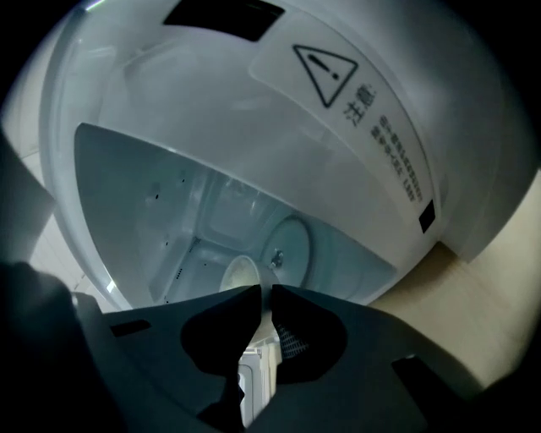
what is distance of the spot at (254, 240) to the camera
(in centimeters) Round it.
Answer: 37
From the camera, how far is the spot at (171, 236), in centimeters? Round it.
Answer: 20
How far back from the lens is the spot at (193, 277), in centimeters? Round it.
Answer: 27
